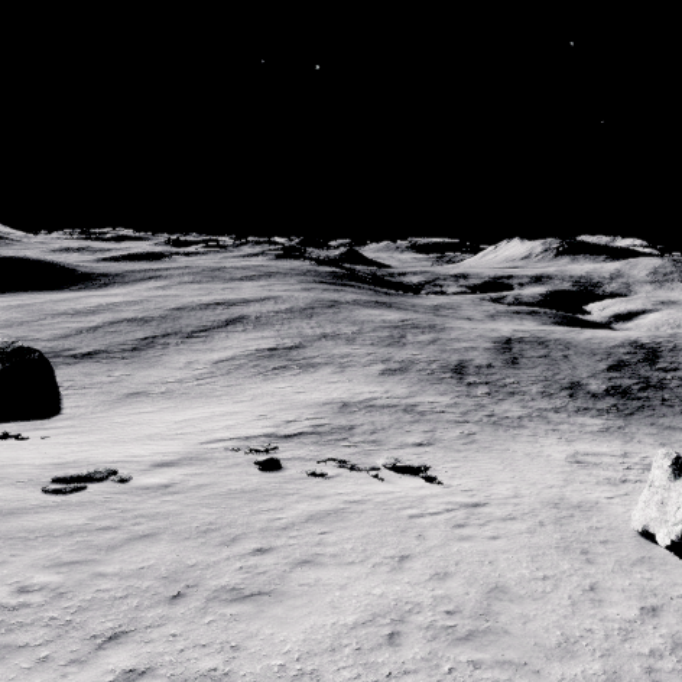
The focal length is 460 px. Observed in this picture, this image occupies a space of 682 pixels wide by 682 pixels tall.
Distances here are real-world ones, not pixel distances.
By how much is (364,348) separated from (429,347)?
27.5 feet

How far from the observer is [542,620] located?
8082 millimetres

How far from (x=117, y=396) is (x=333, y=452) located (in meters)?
28.8

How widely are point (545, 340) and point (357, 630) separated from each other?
6333cm

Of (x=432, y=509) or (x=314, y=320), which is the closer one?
(x=432, y=509)

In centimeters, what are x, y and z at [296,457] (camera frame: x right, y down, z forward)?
(-194, 539, 2112)

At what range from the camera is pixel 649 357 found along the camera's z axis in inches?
2199

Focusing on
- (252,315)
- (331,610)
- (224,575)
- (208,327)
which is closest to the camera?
(331,610)

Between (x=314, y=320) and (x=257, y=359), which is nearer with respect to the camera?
(x=257, y=359)

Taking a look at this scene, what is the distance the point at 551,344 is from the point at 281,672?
205 feet

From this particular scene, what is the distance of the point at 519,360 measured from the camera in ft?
175

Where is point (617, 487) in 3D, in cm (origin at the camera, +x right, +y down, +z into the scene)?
(1142, 609, 1789)

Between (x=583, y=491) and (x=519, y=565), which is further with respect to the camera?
(x=583, y=491)

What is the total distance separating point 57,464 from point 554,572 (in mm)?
17567

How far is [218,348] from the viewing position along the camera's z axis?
2419 inches

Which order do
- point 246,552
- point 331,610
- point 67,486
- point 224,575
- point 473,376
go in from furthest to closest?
point 473,376, point 67,486, point 246,552, point 224,575, point 331,610

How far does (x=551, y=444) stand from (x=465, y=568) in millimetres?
19094

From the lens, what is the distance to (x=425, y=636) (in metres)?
7.61

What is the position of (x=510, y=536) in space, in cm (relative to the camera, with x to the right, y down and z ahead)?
(454, 524, 1173)

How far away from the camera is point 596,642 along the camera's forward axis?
7494 mm

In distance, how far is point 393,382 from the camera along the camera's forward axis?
43.0 metres

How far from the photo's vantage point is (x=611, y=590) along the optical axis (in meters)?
9.12

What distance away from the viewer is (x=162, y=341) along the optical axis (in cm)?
6635
